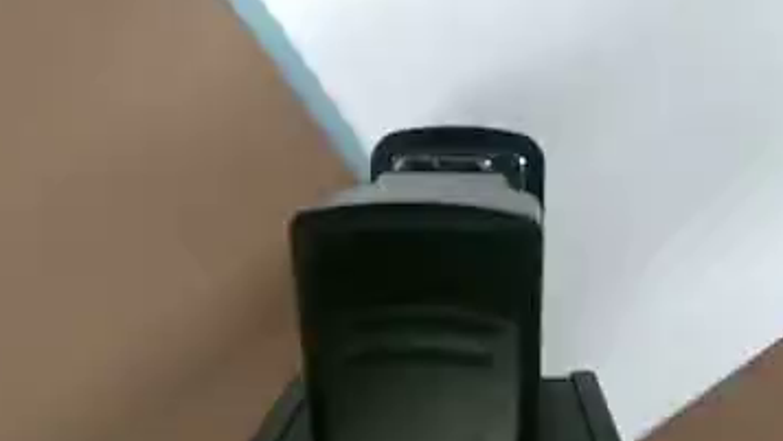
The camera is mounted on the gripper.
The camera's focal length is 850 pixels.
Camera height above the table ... 311 millimetres
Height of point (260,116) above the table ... 0 millimetres
